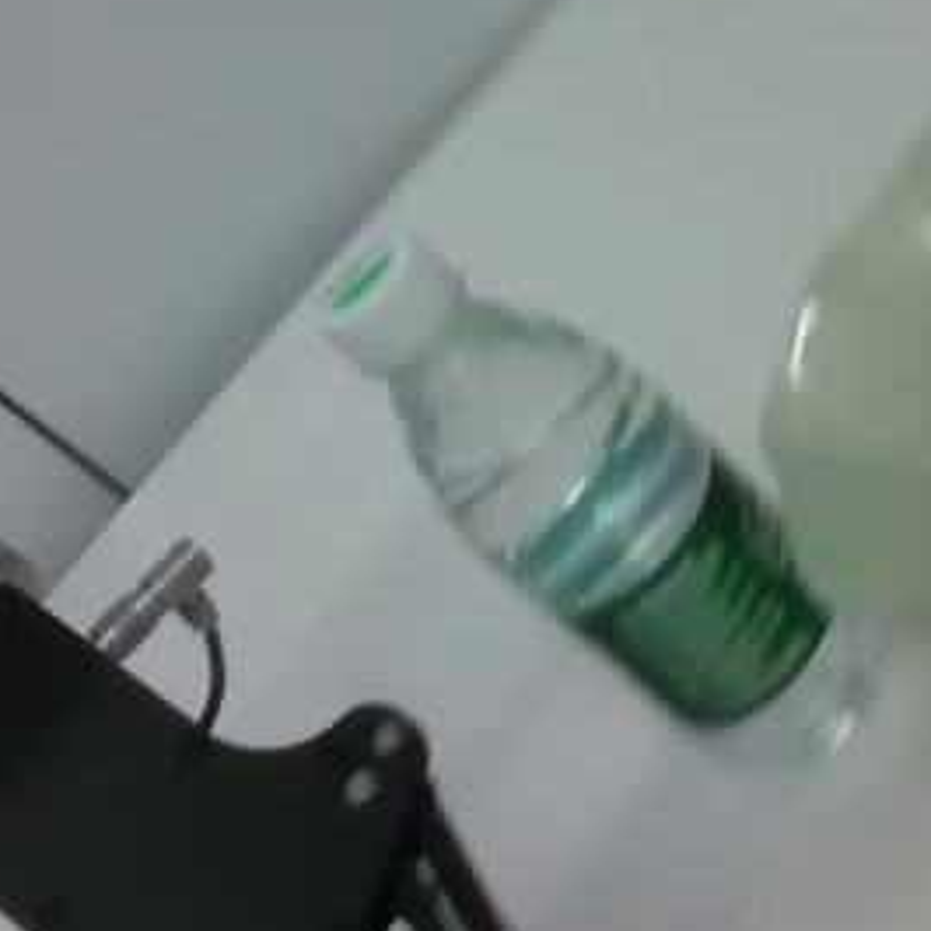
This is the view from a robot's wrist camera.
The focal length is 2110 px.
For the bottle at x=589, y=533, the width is 2.3 inches.
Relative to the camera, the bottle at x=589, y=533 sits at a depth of 19.4 inches.
